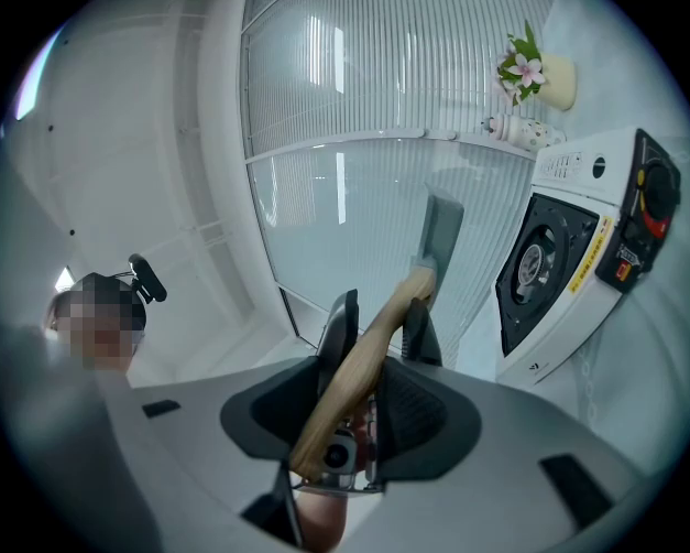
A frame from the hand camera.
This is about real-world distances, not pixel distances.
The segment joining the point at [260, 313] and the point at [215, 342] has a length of 0.92 m.
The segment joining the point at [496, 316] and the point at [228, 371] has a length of 3.17 m.
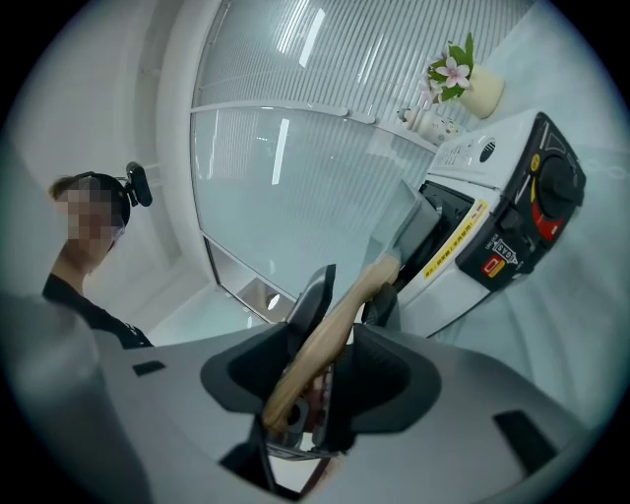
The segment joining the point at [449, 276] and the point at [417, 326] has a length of 0.07 m.
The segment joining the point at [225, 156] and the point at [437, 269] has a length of 1.10 m.
